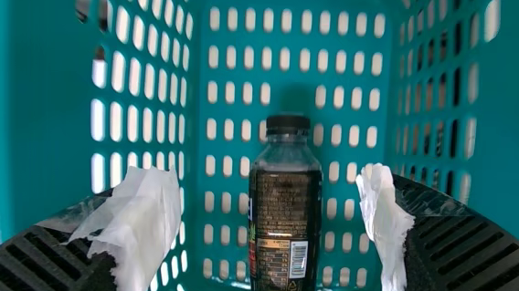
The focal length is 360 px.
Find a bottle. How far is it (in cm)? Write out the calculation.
Position in the image: (285, 229)
Endpoints: (249, 209), (321, 209)
Size in the image = 321 - 249 = 72 px
Physical size: about 6.1 cm
Depth = focal length * physical size / size in the image = 360 * 6.1 / 72 = 30.5 cm
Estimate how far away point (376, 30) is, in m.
0.335
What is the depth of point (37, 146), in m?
0.180
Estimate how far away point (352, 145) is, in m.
0.353
